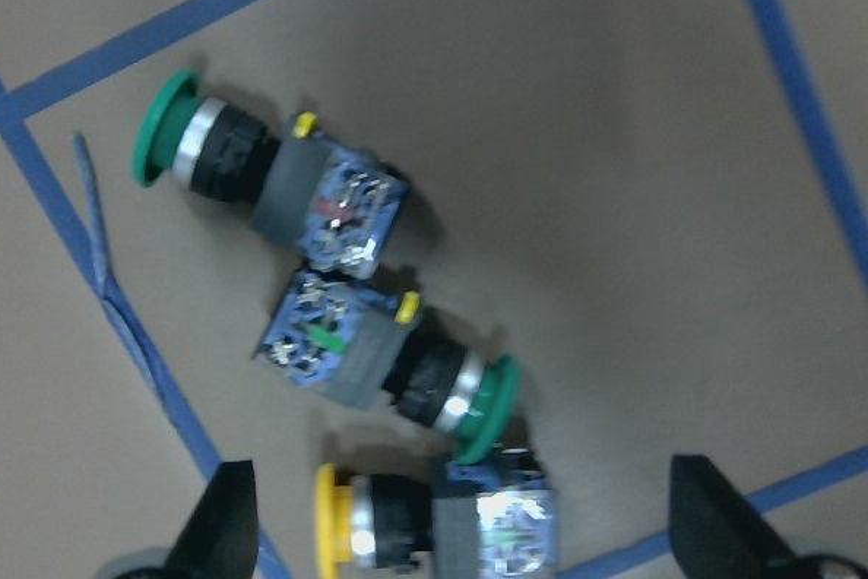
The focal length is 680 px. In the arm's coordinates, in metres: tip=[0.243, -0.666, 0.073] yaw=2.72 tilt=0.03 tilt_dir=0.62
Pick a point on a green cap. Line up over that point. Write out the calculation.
Green cap: at (171, 111)
Going straight down, the gripper lands at: (448, 397)
Error right in the picture ~ -0.079 m
Error up in the picture ~ 0.087 m
Picture right, in the arm's axes = (cos(yaw), sin(yaw)) = (cos(2.72), sin(2.72)) = (-0.912, 0.409)
Picture up, in the arm's axes = (-sin(yaw), cos(yaw)) = (-0.409, -0.912)
Move = error right * picture right + error up * picture up = -0.079 * (-0.912, 0.409) + 0.087 * (-0.409, -0.912) = (0.036, -0.112) m
New position = tip + move = (0.243, -0.666) + (0.036, -0.112) = (0.279, -0.778) m
Distance to move = sqrt(0.036**2 + (-0.112)**2) = 0.118 m
Already lined up (within 0.02 m)? 0.118 >= 0.02, so no
